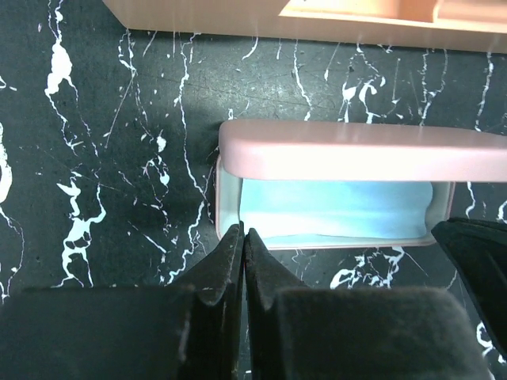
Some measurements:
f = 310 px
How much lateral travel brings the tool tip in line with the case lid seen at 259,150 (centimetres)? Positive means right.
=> 0.6
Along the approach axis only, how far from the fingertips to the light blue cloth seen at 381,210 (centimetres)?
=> 5.0
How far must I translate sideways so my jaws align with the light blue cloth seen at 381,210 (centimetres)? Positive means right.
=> 9.6
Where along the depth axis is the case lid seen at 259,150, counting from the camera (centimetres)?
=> 11.6
